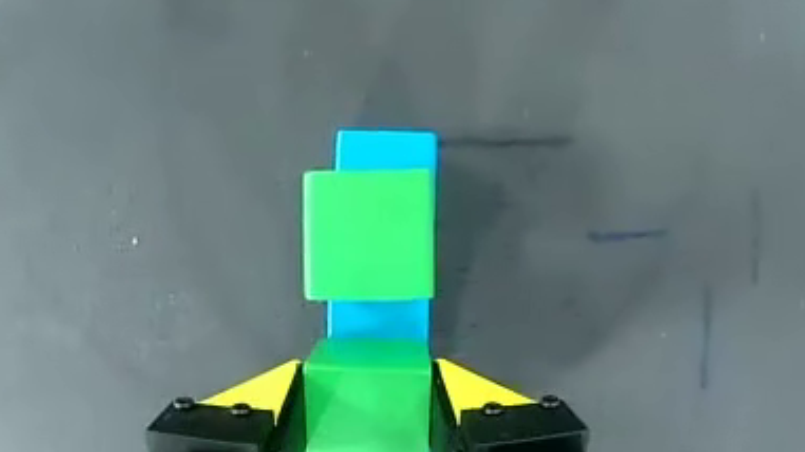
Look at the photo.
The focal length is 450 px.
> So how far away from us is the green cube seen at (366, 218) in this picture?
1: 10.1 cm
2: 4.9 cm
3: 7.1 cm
1
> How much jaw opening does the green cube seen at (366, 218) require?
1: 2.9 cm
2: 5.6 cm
1
